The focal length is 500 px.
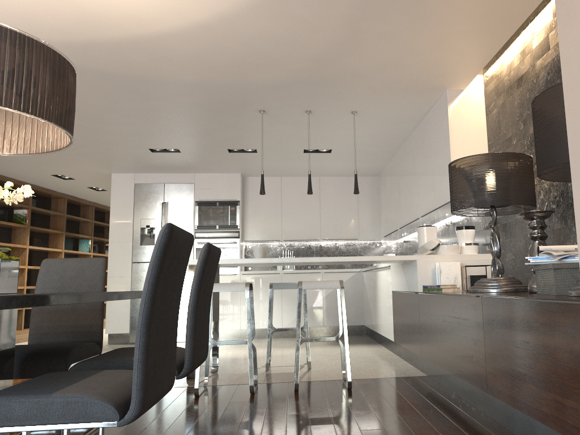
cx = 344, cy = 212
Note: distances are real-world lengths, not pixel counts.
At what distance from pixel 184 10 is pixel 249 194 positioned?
4871mm

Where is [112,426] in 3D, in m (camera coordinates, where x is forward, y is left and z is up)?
(1.36, 0.64, -0.59)

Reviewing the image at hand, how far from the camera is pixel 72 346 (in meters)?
2.53

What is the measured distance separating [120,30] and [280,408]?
2711 mm

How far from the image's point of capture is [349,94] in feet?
15.1

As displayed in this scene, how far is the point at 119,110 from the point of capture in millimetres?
4866

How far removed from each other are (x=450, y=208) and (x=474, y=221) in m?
0.26

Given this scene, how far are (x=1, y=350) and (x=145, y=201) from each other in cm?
554

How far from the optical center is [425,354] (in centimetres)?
404

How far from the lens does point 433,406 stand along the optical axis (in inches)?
122

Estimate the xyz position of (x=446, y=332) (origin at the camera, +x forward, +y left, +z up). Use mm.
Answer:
(3479, -706, -839)

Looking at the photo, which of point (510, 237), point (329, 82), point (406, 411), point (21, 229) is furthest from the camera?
point (21, 229)

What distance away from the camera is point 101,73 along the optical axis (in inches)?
158

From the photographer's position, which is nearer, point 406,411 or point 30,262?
point 406,411

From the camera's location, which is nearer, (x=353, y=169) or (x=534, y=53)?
(x=534, y=53)

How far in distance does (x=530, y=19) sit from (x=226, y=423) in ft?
11.3

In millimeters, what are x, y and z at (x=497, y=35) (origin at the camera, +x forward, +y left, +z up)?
(3567, -1091, 1264)

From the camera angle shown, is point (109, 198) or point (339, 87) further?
point (109, 198)

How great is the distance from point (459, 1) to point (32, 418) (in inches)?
119

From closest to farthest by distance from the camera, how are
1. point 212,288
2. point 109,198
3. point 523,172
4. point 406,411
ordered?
point 212,288 → point 406,411 → point 523,172 → point 109,198

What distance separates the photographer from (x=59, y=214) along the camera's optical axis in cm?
876

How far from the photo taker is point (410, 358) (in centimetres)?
472

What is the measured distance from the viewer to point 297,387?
359cm
